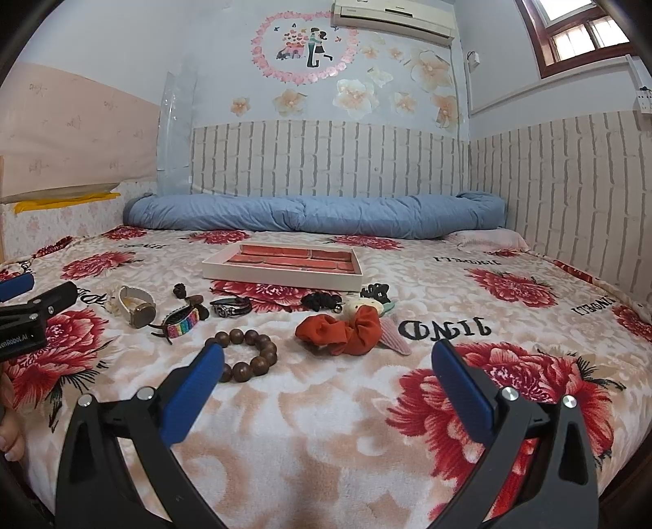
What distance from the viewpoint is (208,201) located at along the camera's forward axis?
1.105m

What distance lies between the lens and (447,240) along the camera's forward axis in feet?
3.466

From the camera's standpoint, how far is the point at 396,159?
140.8 centimetres

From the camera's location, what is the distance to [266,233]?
104.1cm

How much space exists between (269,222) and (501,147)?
1312mm

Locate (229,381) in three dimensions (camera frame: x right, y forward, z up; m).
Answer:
(-0.093, 0.208, -0.109)

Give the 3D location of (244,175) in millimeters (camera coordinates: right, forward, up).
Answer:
(-510, 1424, 563)

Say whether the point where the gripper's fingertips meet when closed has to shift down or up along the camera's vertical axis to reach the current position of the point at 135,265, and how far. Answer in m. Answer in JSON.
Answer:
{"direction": "up", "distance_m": 0.042}

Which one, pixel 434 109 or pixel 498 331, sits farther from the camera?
pixel 434 109

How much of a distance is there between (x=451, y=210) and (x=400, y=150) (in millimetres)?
598

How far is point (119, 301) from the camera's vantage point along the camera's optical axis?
278 millimetres

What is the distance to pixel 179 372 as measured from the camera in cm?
7.5

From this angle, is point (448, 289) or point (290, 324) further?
point (448, 289)

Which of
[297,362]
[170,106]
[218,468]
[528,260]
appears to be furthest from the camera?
[170,106]

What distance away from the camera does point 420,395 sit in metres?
0.204

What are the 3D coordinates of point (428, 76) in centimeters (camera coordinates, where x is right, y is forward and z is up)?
(68.9, 122.6, 128.9)

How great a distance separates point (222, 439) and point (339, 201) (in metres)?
1.124

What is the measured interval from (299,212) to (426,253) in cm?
55.9

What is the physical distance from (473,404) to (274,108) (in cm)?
165.1

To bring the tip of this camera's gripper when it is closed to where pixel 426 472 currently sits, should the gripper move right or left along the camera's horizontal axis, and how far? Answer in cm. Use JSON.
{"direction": "right", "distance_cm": 6.9}

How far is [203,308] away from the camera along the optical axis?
0.327 metres

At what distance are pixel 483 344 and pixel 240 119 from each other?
1645 millimetres

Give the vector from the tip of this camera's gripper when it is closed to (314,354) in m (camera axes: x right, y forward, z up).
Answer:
(-0.015, 0.145, -0.063)

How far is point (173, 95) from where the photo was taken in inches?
46.61

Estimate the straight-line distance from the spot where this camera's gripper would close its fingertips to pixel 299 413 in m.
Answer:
0.101

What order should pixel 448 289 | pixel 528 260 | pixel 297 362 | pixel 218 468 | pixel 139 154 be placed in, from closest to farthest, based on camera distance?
pixel 218 468 < pixel 297 362 < pixel 448 289 < pixel 528 260 < pixel 139 154

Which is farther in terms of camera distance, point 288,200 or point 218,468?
point 288,200
